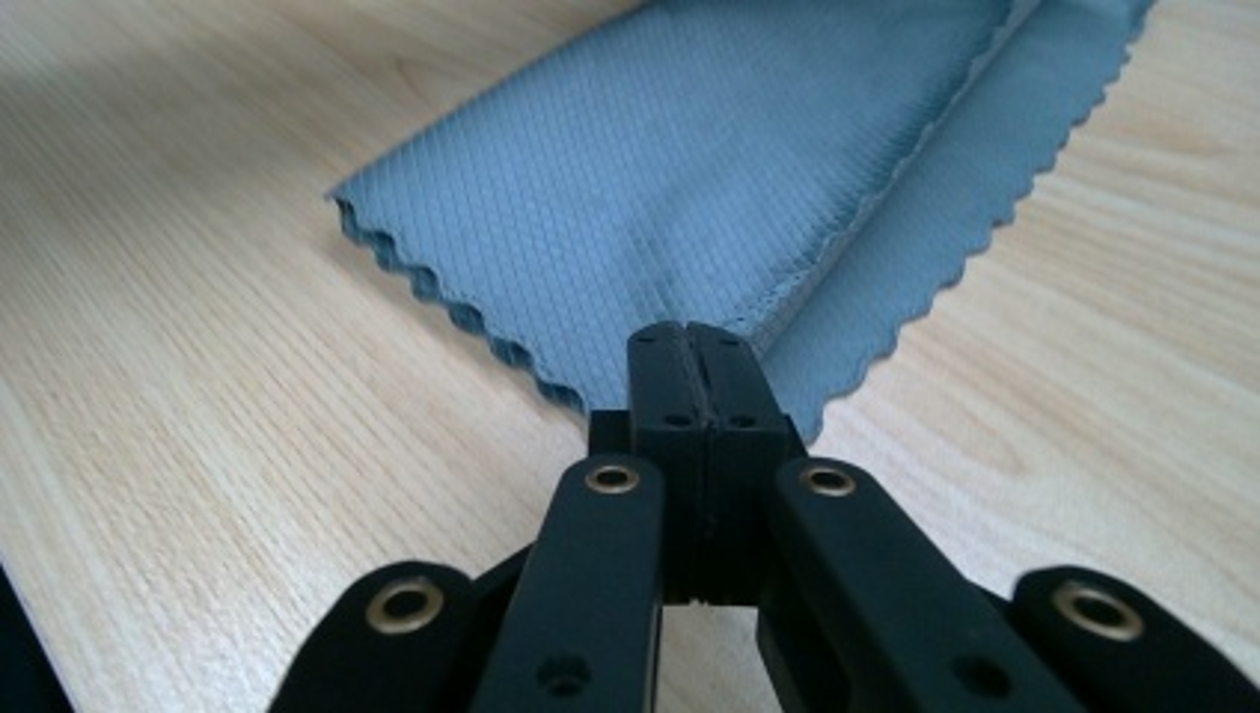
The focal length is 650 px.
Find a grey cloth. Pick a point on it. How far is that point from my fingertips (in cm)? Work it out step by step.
Where the fingertips would meet: at (680, 393), depth: about 11.2 cm
Grey cloth: at (747, 170), depth: about 16.4 cm
Ahead = object depth - fingertip depth = 16.4 - 11.2 = 5.2 cm
Right of the fingertips: about 2.1 cm
Down from the fingertips: about -5.4 cm
Straight-line distance = sqrt(ahead^2 + right^2 + down^2) = sqrt(5.2^2 + 2.1^2 + (-5.4)^2) = 7.8 cm
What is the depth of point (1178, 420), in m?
0.125
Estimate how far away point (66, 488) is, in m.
0.118
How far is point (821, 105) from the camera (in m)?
0.183
